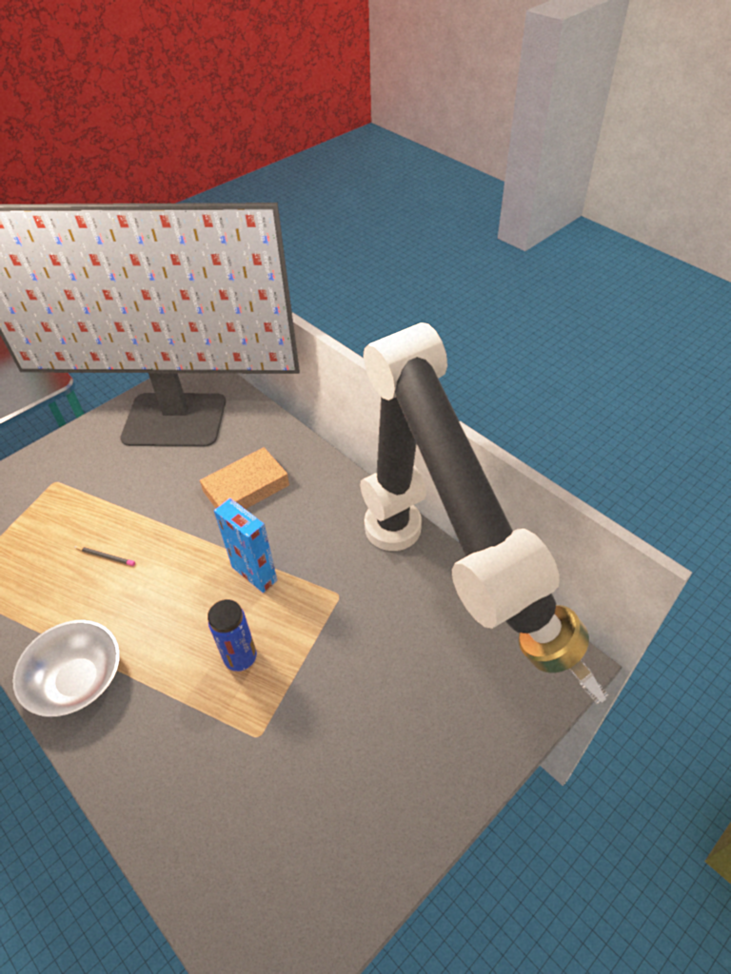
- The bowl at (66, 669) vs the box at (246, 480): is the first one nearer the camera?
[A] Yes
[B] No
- A
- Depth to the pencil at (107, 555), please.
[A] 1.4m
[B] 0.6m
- A
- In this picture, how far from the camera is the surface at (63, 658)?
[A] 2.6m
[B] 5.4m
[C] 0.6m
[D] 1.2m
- D
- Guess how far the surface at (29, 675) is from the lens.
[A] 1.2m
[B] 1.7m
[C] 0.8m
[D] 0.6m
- A
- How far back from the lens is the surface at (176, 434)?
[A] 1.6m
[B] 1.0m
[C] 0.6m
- A
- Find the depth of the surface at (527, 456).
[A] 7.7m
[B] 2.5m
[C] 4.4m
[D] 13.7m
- B
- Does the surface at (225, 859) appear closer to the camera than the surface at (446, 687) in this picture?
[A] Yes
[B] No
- A
